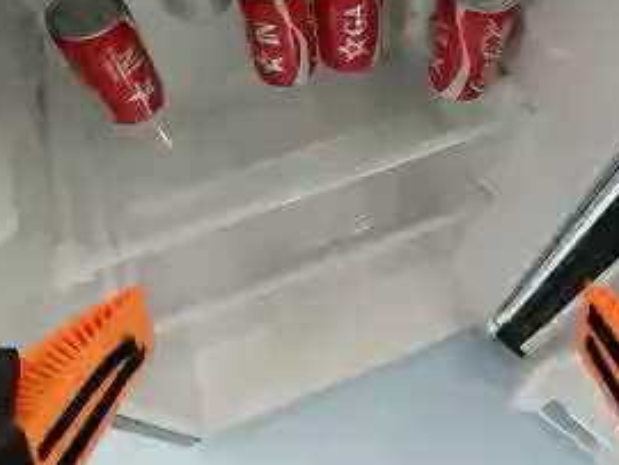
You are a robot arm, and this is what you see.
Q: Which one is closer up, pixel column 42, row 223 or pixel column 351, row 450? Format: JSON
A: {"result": "pixel column 42, row 223"}
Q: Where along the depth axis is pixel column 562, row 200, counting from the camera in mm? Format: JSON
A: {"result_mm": 452}
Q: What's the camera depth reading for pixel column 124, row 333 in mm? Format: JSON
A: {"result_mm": 176}
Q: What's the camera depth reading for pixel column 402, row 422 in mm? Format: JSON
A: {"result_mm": 707}
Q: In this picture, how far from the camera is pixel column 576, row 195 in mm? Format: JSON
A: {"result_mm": 430}
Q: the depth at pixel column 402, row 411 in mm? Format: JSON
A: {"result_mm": 713}
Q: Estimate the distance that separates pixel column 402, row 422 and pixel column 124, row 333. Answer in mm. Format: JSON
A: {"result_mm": 596}
